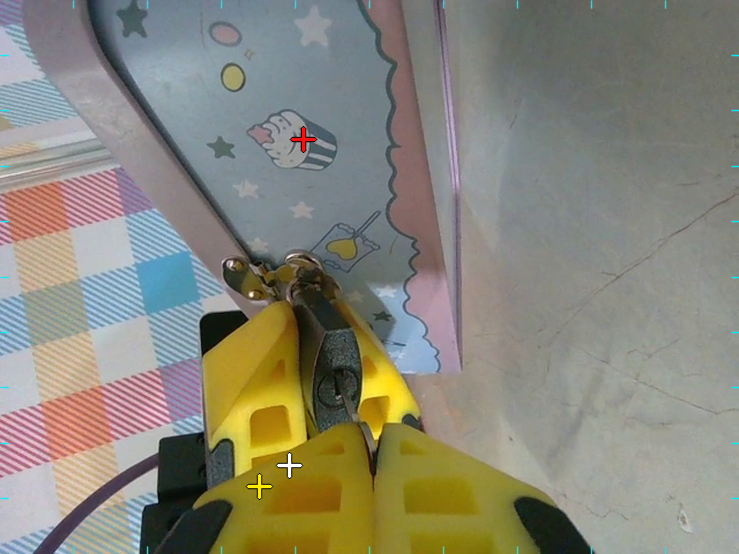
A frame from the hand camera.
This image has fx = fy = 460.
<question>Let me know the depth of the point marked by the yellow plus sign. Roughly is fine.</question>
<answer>7 centimeters</answer>
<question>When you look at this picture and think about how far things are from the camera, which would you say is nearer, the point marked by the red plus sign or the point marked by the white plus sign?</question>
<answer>the point marked by the white plus sign</answer>
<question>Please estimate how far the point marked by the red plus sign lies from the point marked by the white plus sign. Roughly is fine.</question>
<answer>7 centimeters</answer>
